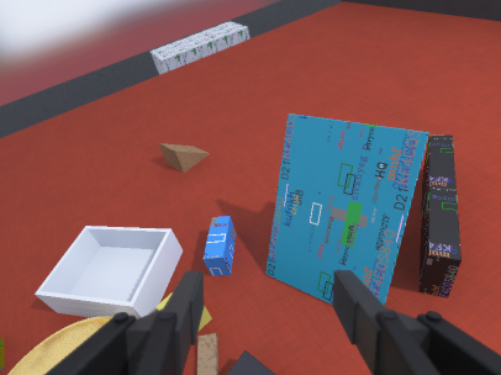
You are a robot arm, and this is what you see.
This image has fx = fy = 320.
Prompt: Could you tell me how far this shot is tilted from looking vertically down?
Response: 50°

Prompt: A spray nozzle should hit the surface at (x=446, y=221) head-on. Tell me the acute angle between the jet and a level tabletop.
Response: 90°

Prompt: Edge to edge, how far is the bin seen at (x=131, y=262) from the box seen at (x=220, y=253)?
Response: 0.049 m

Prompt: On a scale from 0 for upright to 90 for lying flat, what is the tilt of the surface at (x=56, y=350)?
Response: 44°

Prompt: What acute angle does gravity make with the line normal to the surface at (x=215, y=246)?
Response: 0°

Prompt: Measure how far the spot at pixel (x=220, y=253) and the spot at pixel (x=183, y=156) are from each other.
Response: 0.249 m

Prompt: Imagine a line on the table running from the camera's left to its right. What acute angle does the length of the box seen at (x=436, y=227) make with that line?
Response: 68°

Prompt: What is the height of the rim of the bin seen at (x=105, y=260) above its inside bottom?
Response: 0.041 m

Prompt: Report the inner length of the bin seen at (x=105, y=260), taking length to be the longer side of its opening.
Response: 0.130 m

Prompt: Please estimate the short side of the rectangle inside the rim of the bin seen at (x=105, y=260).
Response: 0.099 m

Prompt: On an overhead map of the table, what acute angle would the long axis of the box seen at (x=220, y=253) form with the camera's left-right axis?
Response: 86°

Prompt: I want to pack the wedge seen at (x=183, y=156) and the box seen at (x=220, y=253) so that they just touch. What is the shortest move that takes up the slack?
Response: 0.180 m

